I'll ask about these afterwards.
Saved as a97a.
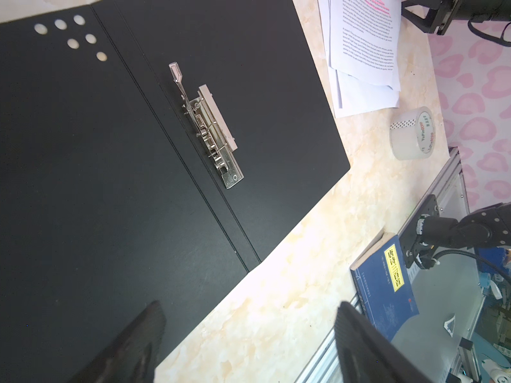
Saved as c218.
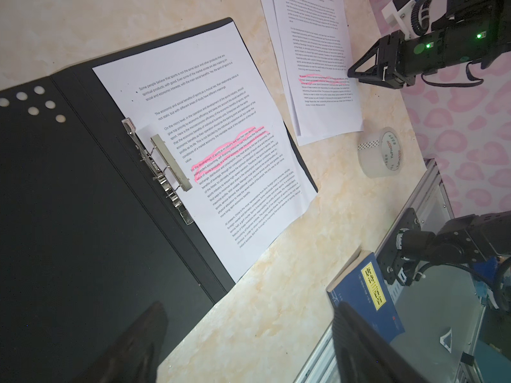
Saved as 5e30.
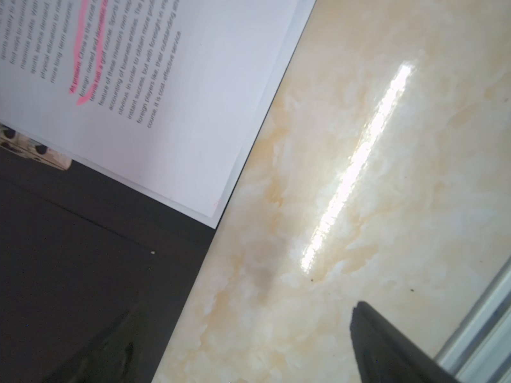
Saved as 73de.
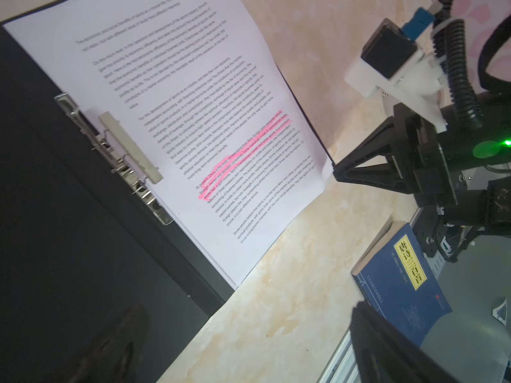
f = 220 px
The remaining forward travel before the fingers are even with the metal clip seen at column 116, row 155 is 5.4 inches.
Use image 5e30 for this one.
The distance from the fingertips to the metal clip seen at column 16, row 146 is 6.9 inches.
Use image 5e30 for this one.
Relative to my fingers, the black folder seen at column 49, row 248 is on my left.
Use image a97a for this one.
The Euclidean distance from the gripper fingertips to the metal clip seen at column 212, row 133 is 7.2 inches.
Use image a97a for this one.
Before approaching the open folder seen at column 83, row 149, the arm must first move 5.7 inches to the left and 1.3 inches up.
